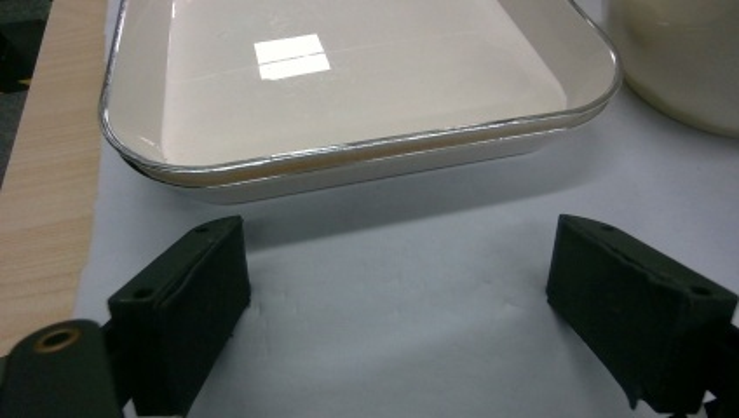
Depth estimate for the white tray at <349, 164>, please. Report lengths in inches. 4 in
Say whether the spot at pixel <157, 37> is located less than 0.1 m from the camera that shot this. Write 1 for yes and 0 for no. 0
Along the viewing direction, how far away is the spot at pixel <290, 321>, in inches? 4 in
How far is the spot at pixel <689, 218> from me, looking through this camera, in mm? 118 mm
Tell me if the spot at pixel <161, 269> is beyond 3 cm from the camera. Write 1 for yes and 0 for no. 1
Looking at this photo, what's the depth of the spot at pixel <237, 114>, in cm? 13 cm
